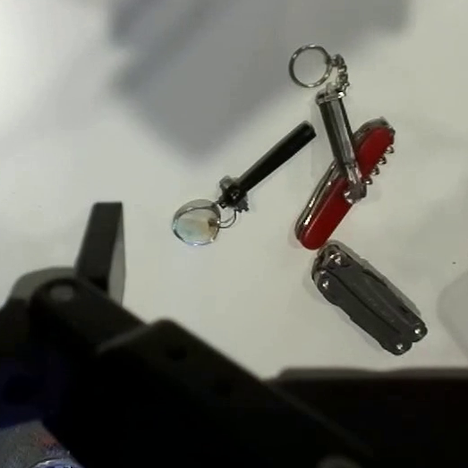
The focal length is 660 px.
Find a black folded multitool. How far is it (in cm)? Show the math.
Position in the image: (369, 298)
Endpoints: (317, 254), (417, 341)
Apparent size = √((417 - 317)² + (341 - 254)²) = 133 px
True size ≈ 9.4 cm
Distance = focal length · true size / apparent size = 660 · 9.4 / 133 = 46.6 cm
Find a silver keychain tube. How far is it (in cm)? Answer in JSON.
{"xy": [338, 132], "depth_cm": 40.3}
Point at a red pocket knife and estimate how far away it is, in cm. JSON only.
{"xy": [327, 216], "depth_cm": 41.9}
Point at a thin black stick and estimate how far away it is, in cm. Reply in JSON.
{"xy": [276, 161], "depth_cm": 41.1}
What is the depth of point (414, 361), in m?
0.482
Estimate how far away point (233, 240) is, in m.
0.427
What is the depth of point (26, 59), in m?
0.372
